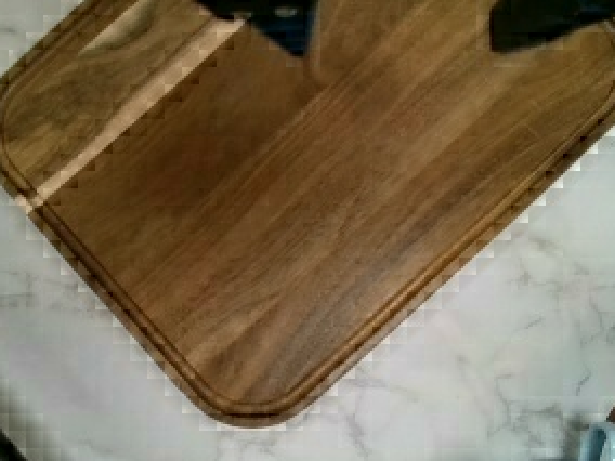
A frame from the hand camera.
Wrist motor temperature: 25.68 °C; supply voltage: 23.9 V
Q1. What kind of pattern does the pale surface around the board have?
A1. It has a marble-like pattern of thin grey veins on white.

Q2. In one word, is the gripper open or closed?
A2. Open

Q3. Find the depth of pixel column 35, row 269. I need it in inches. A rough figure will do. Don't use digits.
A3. eighteen inches

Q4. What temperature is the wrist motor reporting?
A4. The wrist motor is reporting 25.68 °C.

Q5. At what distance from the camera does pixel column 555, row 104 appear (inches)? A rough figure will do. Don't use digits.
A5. eighteen inches

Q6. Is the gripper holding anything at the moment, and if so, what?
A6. Nothing, it's empty.

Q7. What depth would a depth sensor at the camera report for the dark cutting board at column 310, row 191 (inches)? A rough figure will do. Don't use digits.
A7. eighteen inches

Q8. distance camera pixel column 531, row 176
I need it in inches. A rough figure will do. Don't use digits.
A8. eighteen inches

